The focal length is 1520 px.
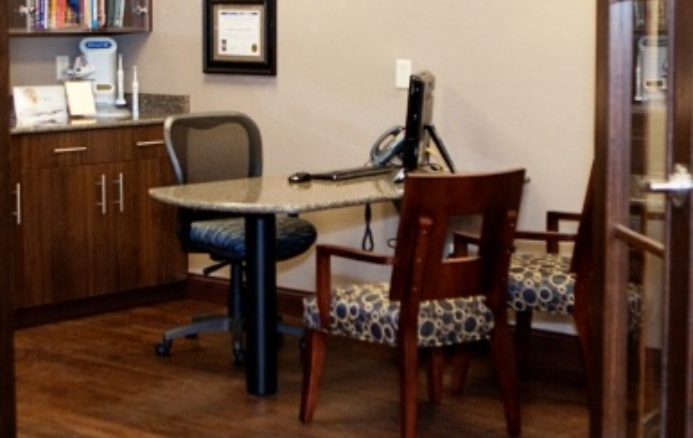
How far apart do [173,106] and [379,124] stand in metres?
1.23

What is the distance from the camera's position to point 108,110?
709 cm

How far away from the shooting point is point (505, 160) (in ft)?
19.4

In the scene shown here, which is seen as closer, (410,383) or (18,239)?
(410,383)

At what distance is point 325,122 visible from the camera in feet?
21.5

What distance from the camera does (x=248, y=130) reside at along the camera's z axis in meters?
6.03

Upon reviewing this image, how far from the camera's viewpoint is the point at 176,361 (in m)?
5.83

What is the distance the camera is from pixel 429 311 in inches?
182

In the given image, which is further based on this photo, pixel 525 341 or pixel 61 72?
pixel 61 72

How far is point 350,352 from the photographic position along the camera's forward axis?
599cm

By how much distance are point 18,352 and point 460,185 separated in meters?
2.21

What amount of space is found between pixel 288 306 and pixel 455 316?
2118 mm

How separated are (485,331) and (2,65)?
1.91m

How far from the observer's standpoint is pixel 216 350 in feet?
19.8

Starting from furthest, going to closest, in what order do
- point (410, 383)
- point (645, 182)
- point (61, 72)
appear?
1. point (61, 72)
2. point (410, 383)
3. point (645, 182)

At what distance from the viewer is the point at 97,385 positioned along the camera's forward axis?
5453 millimetres

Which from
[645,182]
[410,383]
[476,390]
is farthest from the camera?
[476,390]

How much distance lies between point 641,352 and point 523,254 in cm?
235

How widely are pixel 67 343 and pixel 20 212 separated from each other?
23.5 inches

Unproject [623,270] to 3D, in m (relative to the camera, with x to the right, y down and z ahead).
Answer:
(0.60, 0.11, 3.33)

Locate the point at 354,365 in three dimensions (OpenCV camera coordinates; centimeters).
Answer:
(3, 55, 577)

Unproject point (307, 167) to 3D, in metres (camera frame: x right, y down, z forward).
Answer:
(-0.17, -0.22, 6.62)

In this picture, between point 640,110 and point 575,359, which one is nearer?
point 640,110
